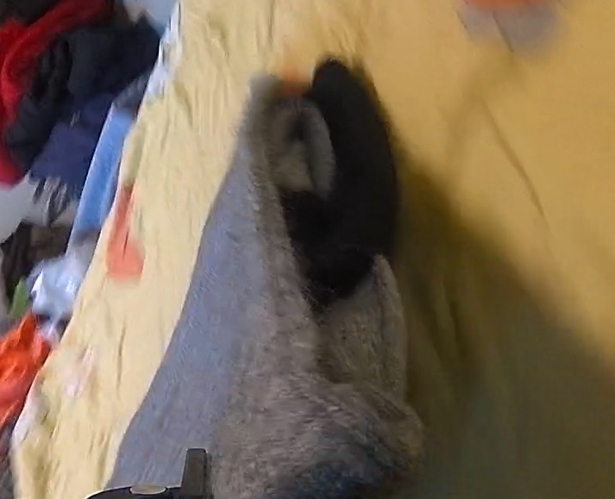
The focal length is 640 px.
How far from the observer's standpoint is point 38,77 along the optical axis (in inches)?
61.94

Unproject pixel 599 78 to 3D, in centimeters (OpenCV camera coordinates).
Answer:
(7.2, -4.2, 14.1)

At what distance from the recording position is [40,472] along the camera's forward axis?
0.780 m

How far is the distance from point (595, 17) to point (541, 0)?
0.022 meters

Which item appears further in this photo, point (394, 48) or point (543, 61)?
point (394, 48)

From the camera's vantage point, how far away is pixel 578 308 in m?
0.137

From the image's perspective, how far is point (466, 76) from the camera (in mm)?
185

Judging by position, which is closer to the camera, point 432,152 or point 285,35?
point 432,152

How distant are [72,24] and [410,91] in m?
1.659

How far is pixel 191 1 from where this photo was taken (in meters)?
0.530

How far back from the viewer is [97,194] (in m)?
0.941

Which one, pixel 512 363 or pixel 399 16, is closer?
pixel 512 363

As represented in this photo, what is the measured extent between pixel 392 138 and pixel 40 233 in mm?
2828

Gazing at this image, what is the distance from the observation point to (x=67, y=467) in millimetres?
670

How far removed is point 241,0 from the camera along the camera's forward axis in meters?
0.424

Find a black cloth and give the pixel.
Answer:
(356, 176)

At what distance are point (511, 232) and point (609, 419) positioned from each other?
5.7 cm

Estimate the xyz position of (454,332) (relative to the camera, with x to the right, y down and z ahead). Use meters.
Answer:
(0.041, 0.022, 0.173)
